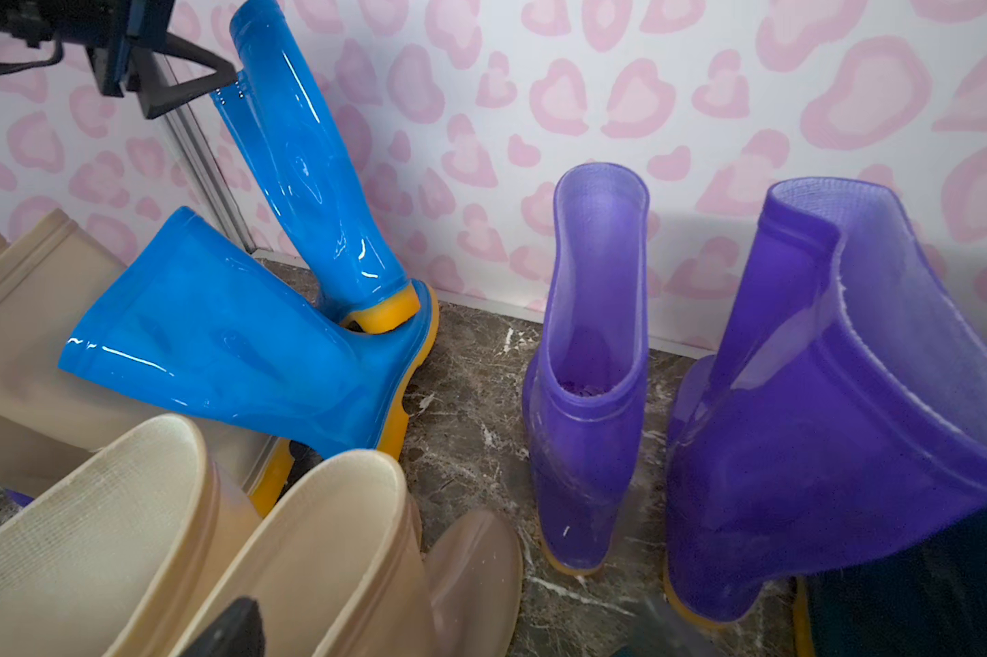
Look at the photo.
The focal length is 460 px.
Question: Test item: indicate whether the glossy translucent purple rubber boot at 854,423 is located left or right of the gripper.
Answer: Right.

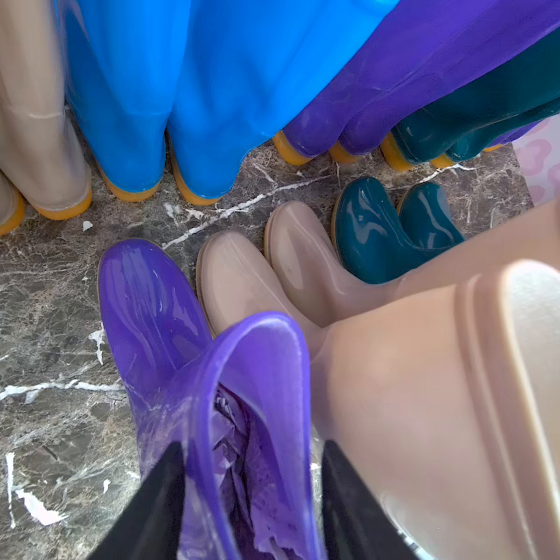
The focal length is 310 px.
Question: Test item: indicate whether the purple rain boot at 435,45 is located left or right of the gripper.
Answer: Right.

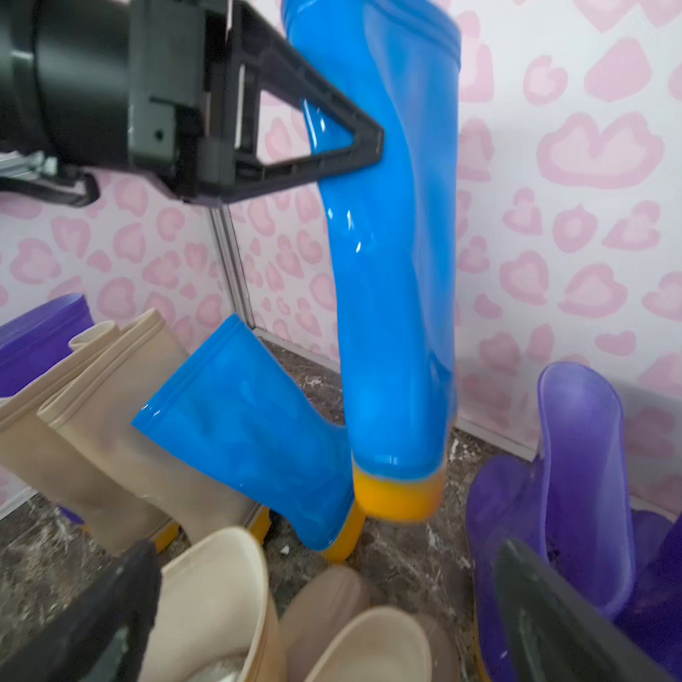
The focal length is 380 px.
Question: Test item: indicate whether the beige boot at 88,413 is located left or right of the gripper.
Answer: Left.

